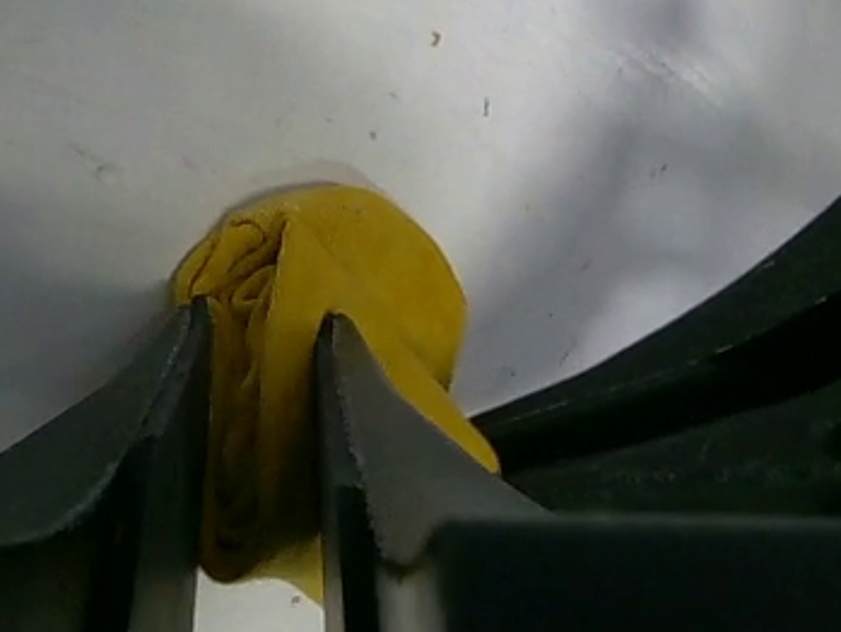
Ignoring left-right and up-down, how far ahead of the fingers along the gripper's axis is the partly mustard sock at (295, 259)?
The forward distance from the fingertips along the approach axis to the partly mustard sock at (295, 259) is 0.011 m.
